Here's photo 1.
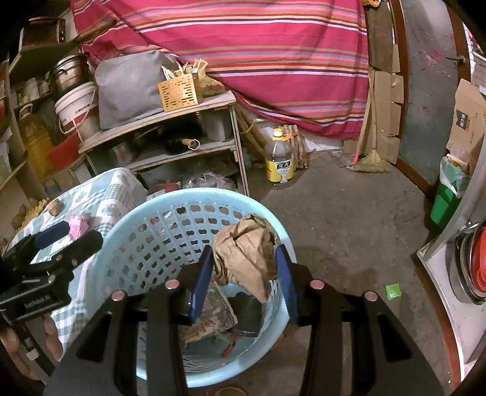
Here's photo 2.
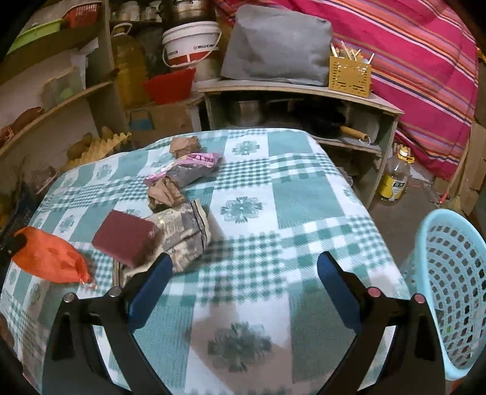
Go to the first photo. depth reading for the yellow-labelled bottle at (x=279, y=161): 967mm
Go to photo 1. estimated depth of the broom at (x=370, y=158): 1069mm
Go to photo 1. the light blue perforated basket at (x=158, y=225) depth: 275mm
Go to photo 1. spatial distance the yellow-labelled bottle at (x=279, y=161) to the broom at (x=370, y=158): 713mm
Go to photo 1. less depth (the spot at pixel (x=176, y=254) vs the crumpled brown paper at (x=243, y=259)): The crumpled brown paper at (x=243, y=259)
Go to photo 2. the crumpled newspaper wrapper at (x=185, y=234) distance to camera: 183mm
